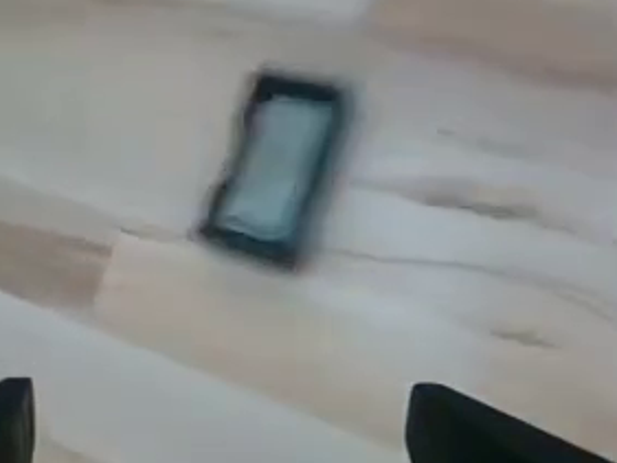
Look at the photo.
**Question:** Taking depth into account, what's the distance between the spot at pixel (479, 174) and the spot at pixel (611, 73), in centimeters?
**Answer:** roughly 4.9 centimeters

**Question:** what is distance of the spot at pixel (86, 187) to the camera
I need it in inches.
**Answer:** 10.5 inches.

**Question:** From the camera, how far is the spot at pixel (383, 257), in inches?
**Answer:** Close to 9.7 inches.

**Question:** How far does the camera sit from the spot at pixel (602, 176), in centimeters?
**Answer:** Maybe 24.3 centimeters.

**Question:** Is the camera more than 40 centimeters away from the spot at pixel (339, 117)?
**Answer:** no

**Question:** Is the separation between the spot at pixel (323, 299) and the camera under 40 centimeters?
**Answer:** yes

